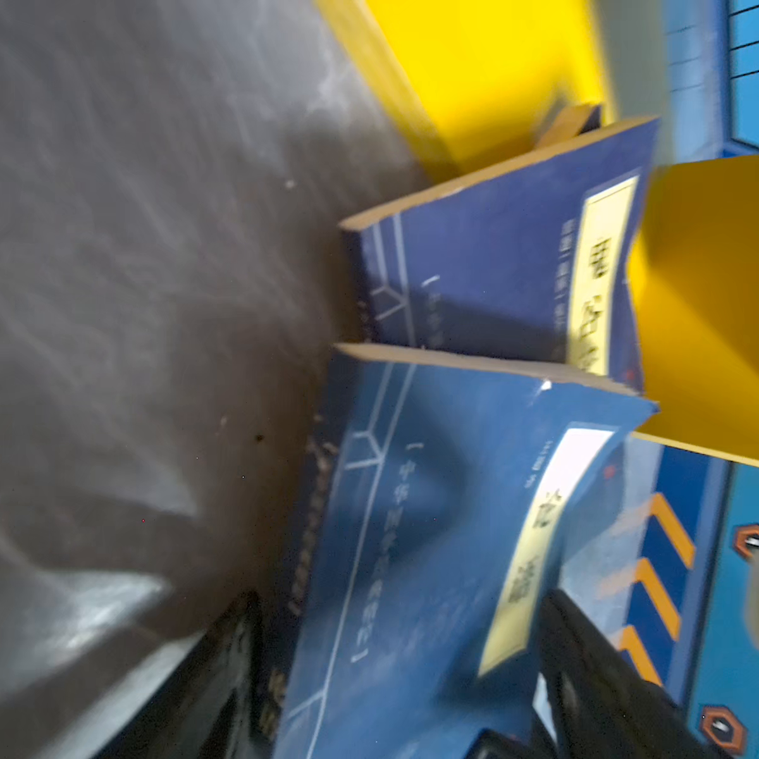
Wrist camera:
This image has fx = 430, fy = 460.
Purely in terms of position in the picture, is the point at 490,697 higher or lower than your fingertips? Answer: Lower
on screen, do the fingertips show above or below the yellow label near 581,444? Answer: Below
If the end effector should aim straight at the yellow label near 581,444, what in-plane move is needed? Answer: Right 6.1 centimeters, then up 0.4 centimeters
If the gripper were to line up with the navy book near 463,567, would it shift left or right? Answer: Right
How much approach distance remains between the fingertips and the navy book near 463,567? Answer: 2.1 centimeters
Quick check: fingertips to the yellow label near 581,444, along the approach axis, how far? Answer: 5.4 centimeters
